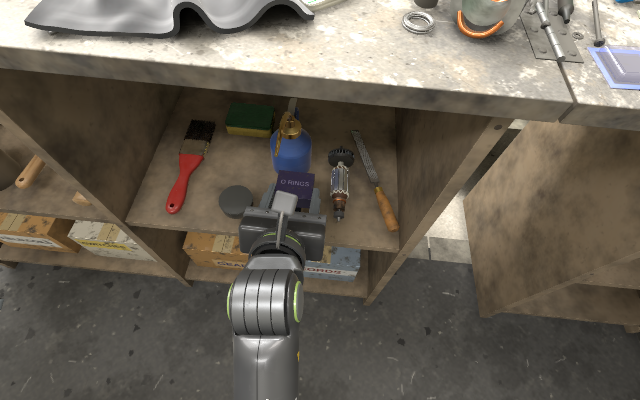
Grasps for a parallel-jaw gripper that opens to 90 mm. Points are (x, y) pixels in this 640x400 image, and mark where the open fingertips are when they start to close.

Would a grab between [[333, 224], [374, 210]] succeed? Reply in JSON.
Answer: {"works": false, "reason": "slips"}

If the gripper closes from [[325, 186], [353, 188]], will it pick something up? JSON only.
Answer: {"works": true}

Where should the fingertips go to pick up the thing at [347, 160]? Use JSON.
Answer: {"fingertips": [[325, 188], [353, 190]]}

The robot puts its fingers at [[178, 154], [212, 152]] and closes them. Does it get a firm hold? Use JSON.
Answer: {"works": true}

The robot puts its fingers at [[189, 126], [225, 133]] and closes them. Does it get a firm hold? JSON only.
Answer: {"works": false, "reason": "off_balance"}

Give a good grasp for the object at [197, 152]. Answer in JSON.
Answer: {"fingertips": [[169, 162], [215, 162]]}

